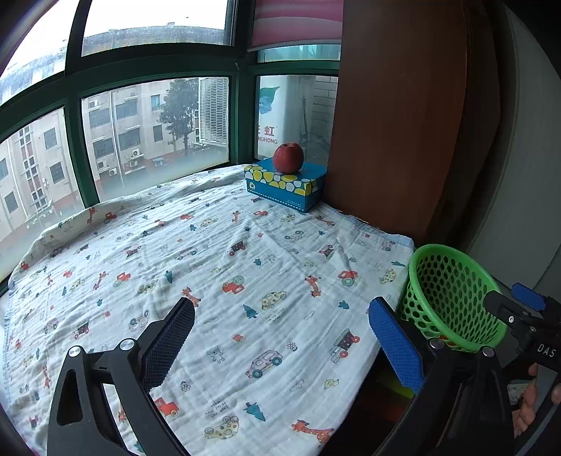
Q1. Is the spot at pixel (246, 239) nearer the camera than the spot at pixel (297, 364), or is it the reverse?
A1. It looks like the spot at pixel (297, 364) is nearer.

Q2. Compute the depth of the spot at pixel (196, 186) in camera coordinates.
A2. Looks like 67 centimeters.

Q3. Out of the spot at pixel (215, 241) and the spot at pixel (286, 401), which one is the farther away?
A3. the spot at pixel (215, 241)

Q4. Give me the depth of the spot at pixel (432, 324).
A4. 26 centimeters, roughly.

